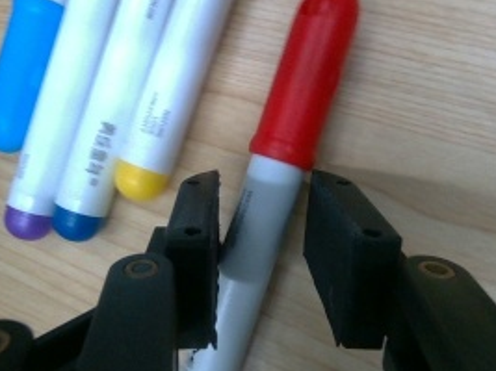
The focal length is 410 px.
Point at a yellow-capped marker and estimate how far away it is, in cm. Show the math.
Position in the image: (142, 184)
Endpoints: (115, 176), (161, 191)
Size in pixels = √((161 - 115)² + (191 - 176)²) = 48 px
Real size ≈ 1.3 cm
Distance = focal length × real size / size in pixels = 410 × 1.3 / 48 = 11.1 cm
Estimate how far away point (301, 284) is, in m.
0.11
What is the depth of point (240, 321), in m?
0.11
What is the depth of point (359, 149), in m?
0.11
